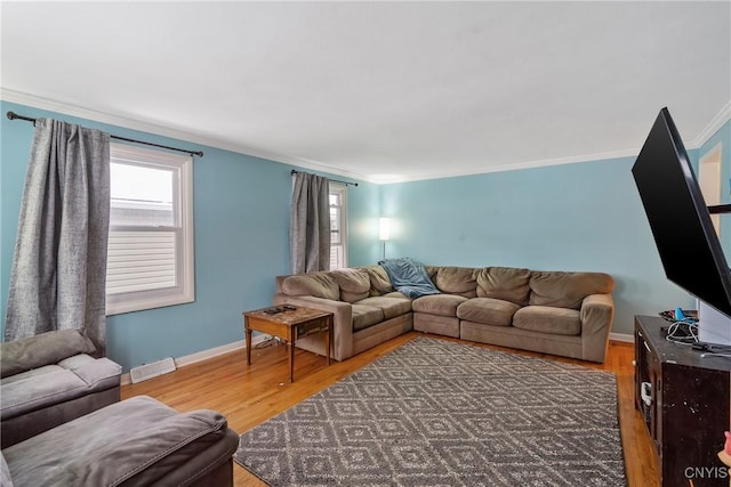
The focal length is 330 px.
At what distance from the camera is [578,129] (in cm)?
310

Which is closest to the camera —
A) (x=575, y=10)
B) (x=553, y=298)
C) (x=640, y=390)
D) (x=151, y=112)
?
(x=575, y=10)

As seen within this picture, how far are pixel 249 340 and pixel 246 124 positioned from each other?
201 cm

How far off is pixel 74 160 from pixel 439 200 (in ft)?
14.2

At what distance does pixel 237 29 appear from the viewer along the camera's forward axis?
160cm

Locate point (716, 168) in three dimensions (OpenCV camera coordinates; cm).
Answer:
(352, -76, 332)

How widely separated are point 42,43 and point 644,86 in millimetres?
3579

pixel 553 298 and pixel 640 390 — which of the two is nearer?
pixel 640 390

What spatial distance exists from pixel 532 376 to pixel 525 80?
2.40 metres

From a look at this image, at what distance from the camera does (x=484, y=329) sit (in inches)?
151

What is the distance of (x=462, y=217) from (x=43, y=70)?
4.59m

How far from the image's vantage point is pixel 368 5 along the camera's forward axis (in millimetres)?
1432

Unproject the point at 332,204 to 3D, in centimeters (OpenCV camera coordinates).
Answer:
(-50, -59, 506)

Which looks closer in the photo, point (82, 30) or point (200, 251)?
point (82, 30)

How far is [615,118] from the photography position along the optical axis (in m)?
2.79

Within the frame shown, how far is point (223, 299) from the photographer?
11.6 ft

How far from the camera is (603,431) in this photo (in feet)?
6.82

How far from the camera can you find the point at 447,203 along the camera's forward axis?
5145 millimetres

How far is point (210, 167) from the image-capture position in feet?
11.2

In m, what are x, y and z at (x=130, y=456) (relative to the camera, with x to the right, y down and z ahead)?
(-0.76, 0.69, 1.08)

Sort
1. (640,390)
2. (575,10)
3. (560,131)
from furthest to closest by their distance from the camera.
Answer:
(560,131), (640,390), (575,10)

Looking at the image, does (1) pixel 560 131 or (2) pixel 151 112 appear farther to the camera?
(1) pixel 560 131

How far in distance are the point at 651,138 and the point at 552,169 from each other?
3.24 meters
